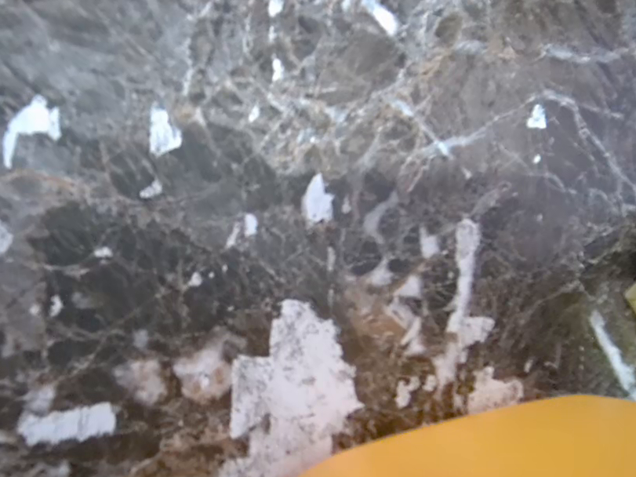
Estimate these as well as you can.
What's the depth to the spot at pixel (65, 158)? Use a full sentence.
Seen from the camera, the spot at pixel (65, 158) lies at a depth of 0.086 metres.
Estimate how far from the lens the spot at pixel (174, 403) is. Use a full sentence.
The z-distance from the camera to the spot at pixel (174, 403) is 0.096 metres.
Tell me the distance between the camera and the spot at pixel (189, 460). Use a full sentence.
The distance between the lens and the spot at pixel (189, 460) is 0.098 metres.
